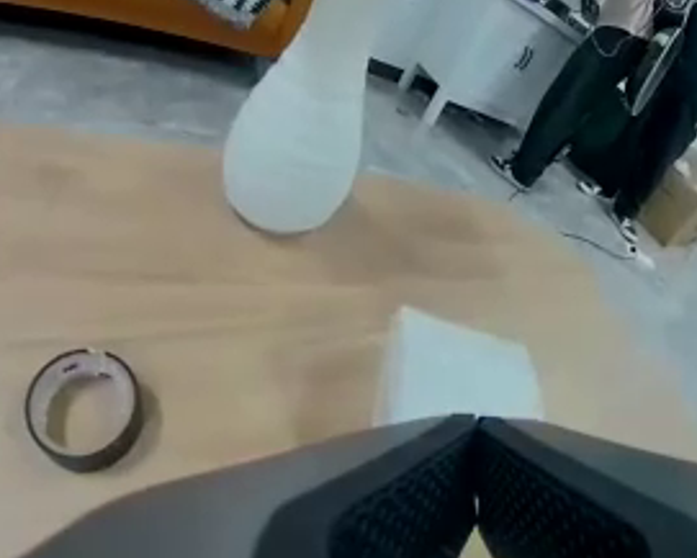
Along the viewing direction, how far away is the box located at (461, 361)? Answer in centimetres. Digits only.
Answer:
23
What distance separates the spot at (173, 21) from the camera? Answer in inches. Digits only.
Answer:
44
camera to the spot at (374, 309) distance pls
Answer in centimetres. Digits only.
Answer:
30
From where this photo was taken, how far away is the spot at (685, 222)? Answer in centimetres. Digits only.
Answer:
195
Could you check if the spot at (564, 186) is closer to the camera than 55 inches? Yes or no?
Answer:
No
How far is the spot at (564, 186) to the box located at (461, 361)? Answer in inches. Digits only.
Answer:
87
